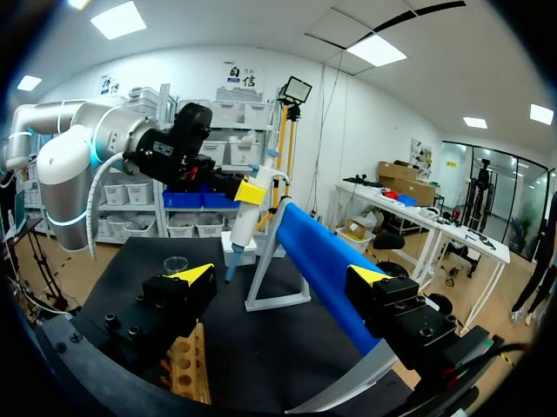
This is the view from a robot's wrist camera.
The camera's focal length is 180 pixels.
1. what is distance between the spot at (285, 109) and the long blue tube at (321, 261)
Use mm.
My estimate is 1664 millimeters.
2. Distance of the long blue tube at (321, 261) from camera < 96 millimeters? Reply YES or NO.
NO
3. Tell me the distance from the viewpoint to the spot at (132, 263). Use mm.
Maybe 436 millimeters.
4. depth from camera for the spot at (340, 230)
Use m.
2.326 meters.
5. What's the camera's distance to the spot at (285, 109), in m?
The depth is 1.566 meters.
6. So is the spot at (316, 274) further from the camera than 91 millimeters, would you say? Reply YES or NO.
YES
